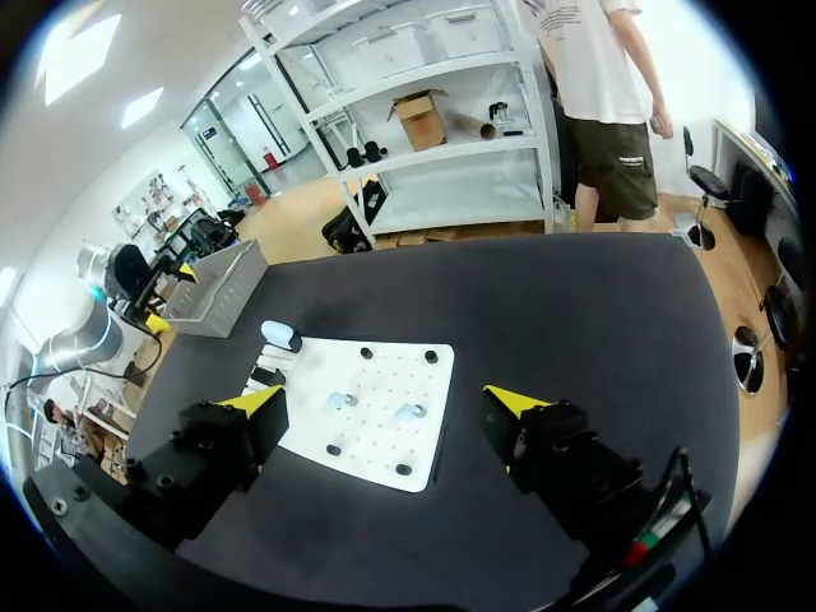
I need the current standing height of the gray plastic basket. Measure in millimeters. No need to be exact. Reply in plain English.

In this pose, the height of the gray plastic basket is 79 mm.

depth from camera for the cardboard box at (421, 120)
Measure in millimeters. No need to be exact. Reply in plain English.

Seen from the camera, the cardboard box at (421, 120) lies at a depth of 1081 mm.

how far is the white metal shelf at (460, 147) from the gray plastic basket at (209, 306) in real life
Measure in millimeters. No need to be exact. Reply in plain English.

As the crow flies, the gray plastic basket at (209, 306) to the white metal shelf at (460, 147) is 1191 mm.

